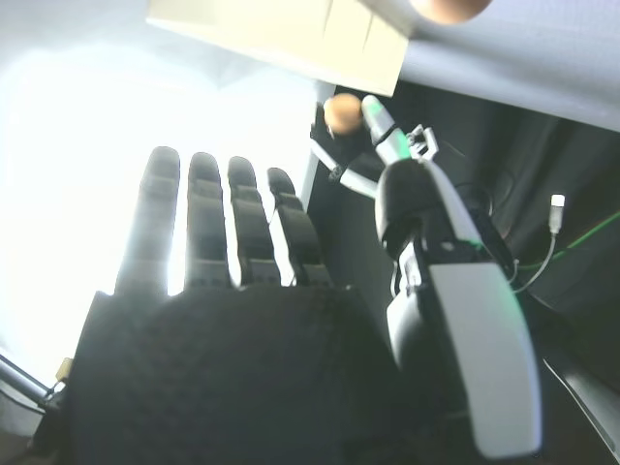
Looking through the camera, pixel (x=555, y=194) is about 76.3 centimeters away.
